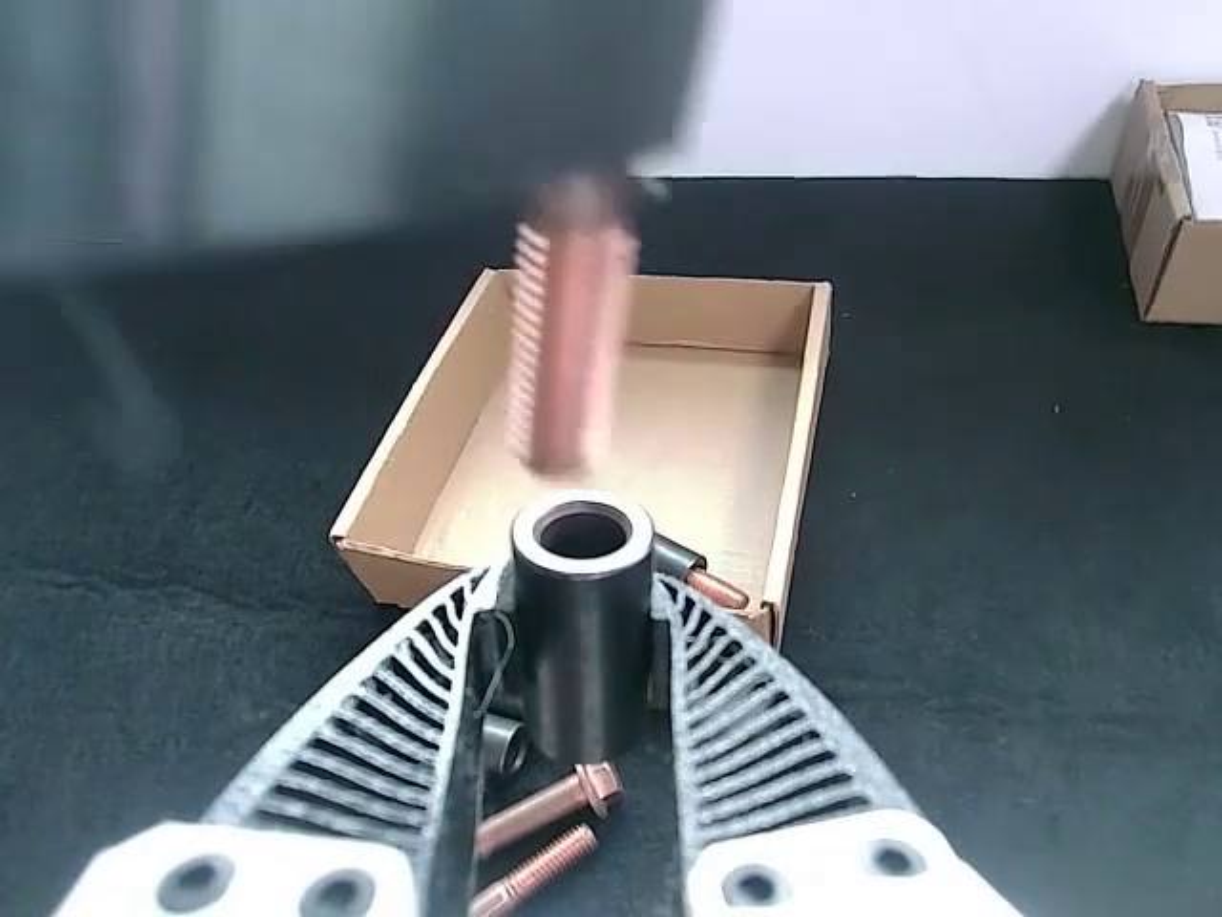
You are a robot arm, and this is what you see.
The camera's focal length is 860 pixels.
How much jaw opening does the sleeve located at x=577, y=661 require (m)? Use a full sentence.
Measured across, the sleeve located at x=577, y=661 comes to 0.02 m.
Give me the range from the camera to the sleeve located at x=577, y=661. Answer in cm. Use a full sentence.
Seen from the camera, the sleeve located at x=577, y=661 lies at a depth of 12 cm.
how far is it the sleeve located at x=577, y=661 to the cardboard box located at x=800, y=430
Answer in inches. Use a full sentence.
As the crow flies, the sleeve located at x=577, y=661 to the cardboard box located at x=800, y=430 is 8 in.
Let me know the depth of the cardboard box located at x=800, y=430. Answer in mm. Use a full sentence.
The cardboard box located at x=800, y=430 sits 303 mm from the camera.
